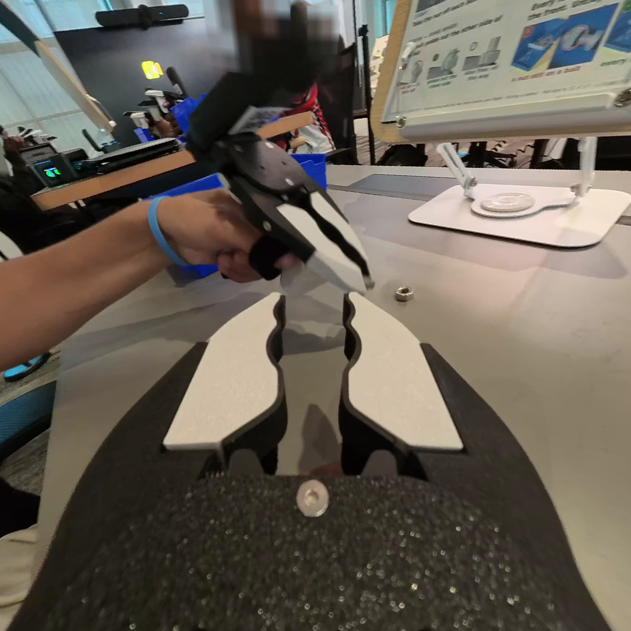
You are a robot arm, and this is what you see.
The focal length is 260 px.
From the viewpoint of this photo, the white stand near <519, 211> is 34.8 centimetres away.
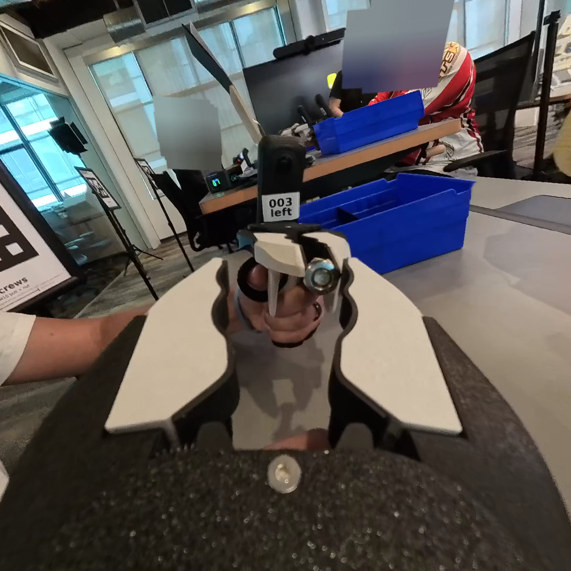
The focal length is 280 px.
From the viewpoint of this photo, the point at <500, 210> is 52.0 centimetres away.
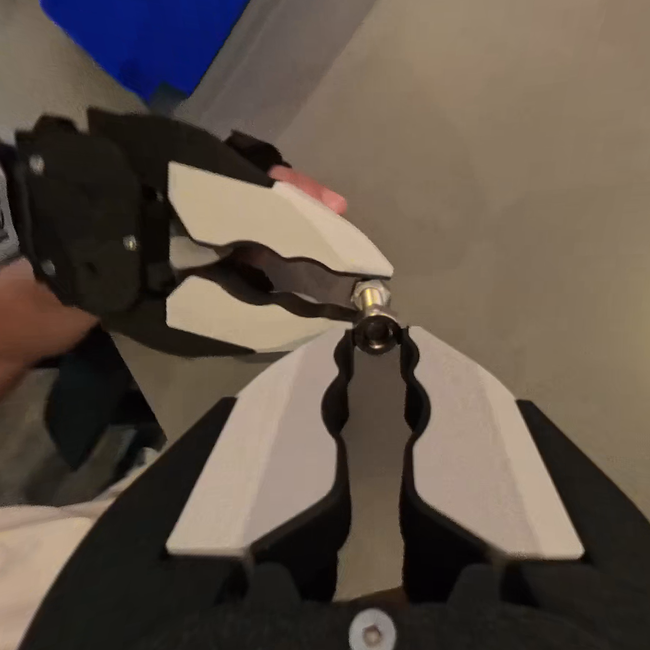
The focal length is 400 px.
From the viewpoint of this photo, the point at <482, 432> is 7.9 centimetres away.
